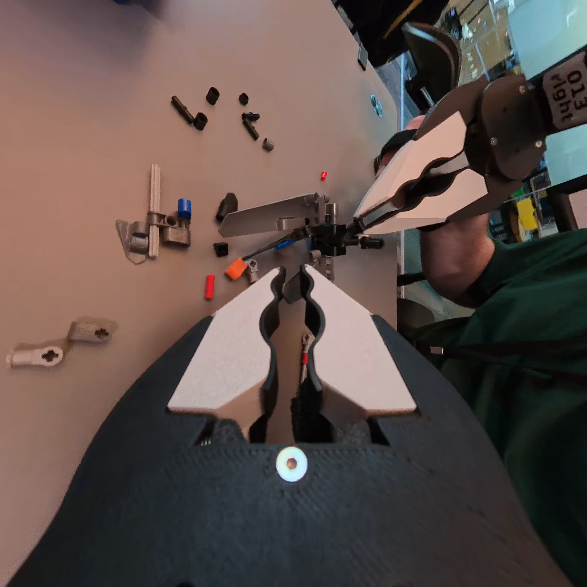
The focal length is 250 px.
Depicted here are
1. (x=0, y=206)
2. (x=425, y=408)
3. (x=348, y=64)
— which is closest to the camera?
(x=425, y=408)

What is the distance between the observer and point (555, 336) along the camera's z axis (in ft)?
0.827

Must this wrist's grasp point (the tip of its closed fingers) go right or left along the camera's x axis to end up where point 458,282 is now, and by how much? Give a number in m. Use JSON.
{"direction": "right", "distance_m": 0.251}

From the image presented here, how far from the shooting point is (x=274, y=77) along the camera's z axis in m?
0.238

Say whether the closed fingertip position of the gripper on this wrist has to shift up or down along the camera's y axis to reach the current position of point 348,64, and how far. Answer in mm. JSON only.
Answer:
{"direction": "up", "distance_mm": 308}

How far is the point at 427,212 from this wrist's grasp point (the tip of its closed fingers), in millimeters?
113

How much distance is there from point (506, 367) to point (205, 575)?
1.097ft

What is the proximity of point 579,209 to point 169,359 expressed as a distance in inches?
27.87

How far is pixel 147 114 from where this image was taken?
0.497 ft

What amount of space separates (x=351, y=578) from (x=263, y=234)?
0.185 meters

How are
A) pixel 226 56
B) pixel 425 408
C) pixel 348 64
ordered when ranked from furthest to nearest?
1. pixel 348 64
2. pixel 226 56
3. pixel 425 408

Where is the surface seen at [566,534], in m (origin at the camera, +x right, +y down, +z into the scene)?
(0.215, 0.189, 0.194)

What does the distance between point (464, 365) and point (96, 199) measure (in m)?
0.365

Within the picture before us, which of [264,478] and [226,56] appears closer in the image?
[264,478]

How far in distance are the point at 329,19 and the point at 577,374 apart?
50.1 centimetres

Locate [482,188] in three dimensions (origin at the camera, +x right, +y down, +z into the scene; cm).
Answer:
(14.5, -8.0, 18.9)

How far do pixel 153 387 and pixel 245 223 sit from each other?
0.113 metres

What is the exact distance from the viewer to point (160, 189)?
149 mm

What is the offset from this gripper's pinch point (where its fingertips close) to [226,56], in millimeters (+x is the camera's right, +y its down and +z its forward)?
(-55, -179, 50)

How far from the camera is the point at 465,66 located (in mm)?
3473

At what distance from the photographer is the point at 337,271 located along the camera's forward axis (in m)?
0.252

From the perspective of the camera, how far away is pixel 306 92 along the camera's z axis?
26.8 centimetres

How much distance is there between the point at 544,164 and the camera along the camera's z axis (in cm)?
276.7

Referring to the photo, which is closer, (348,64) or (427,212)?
(427,212)

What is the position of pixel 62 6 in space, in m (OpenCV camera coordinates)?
(-0.123, -0.153, 0.131)

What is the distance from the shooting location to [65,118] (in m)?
0.124

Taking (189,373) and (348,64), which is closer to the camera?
(189,373)
